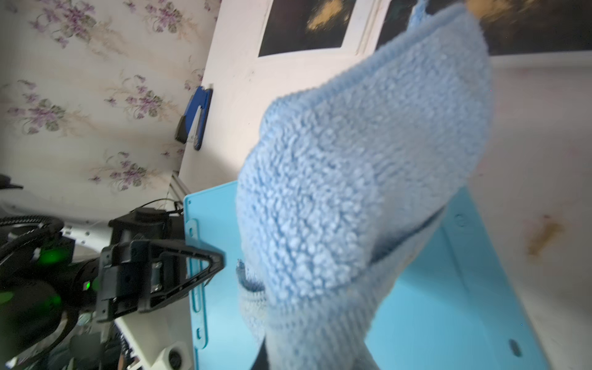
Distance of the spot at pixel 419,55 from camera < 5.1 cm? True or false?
false

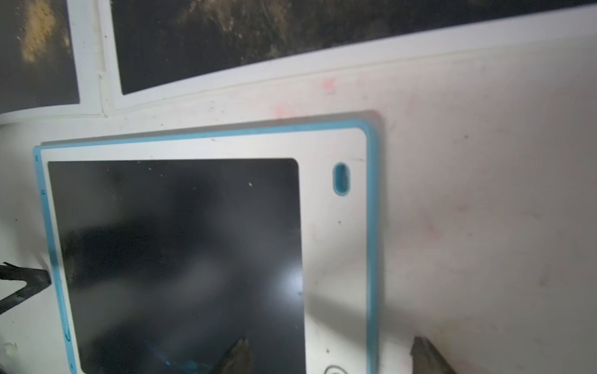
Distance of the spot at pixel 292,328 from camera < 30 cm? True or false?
true

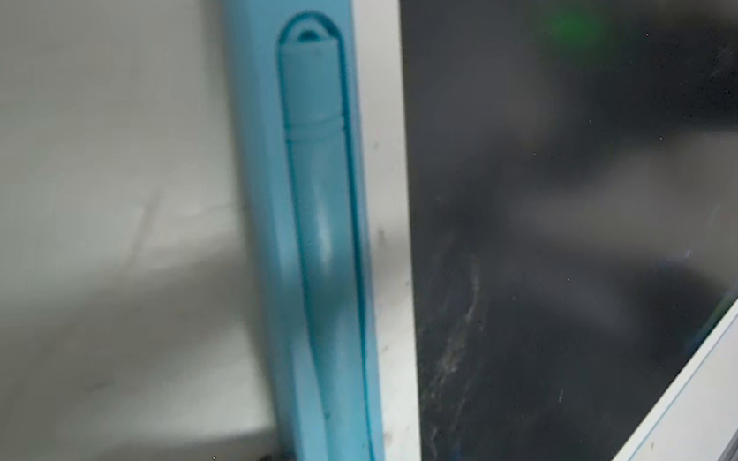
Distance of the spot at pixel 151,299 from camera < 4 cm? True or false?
false

